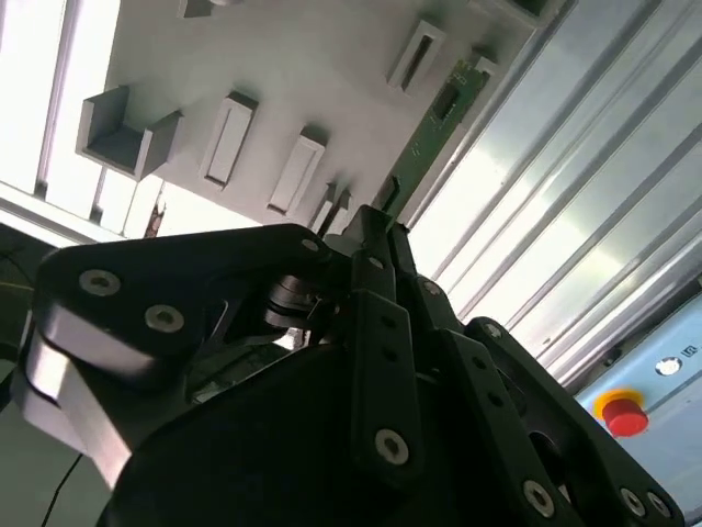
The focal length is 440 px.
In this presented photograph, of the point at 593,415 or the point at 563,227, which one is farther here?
the point at 593,415

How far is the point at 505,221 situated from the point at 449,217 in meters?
0.04

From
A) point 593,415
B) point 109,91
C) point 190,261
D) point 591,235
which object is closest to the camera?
point 190,261

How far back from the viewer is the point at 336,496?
0.06m

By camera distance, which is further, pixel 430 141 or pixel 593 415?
pixel 593 415

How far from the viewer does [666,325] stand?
30.6 cm

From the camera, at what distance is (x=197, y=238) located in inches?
3.81

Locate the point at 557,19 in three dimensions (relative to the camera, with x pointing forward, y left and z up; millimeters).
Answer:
(235, -114, 132)

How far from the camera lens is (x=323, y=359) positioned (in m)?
0.09

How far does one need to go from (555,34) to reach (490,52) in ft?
0.12

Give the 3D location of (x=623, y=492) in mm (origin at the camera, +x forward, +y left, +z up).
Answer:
(82, -53, -44)

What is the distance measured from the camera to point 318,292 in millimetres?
117

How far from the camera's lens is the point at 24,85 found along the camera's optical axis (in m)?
0.27

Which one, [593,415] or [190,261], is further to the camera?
[593,415]

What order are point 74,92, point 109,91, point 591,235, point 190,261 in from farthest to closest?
point 591,235 > point 74,92 > point 109,91 > point 190,261

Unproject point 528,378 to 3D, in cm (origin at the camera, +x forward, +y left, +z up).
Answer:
(10.9, -4.5, -3.0)

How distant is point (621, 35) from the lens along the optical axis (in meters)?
0.24

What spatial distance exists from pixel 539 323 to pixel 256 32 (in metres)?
0.29

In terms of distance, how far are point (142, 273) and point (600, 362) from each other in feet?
1.22

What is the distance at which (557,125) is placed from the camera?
26.5 centimetres

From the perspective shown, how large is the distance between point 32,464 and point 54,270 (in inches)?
64.63

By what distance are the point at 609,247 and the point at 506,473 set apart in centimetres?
29.1

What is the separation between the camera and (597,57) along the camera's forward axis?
24.4 cm
